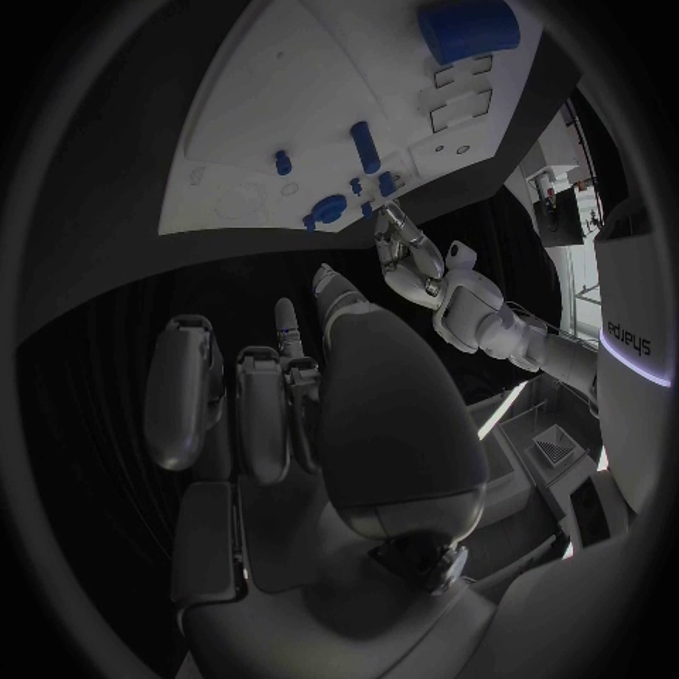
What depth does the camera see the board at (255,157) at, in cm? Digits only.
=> 12
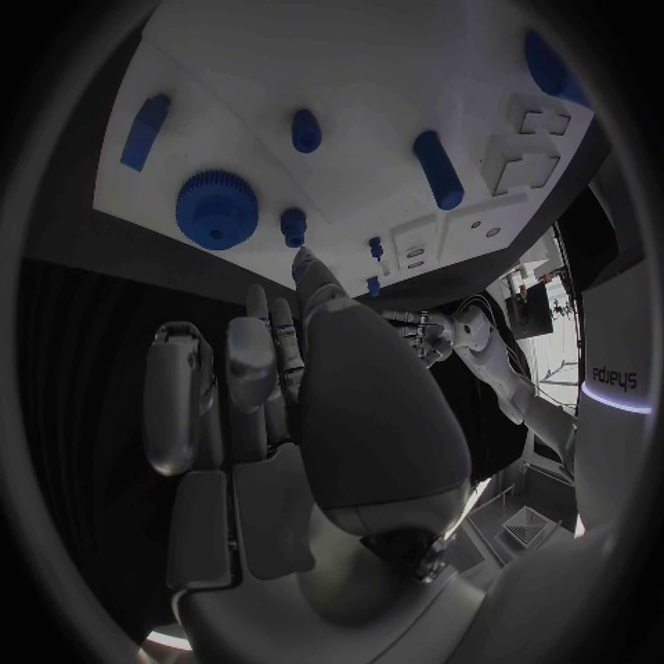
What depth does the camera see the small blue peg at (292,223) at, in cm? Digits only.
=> 14
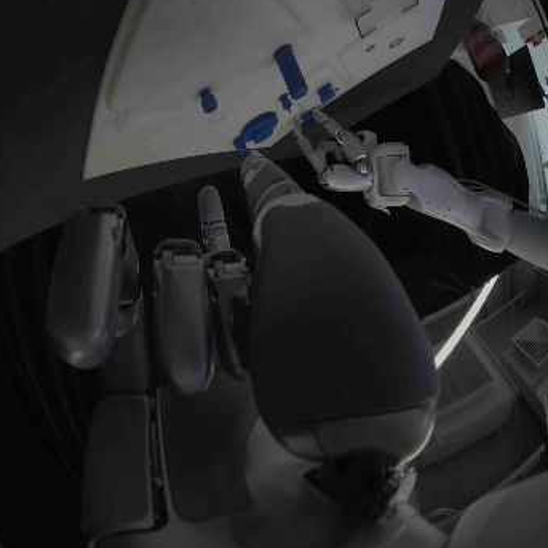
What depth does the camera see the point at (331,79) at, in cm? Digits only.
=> 25
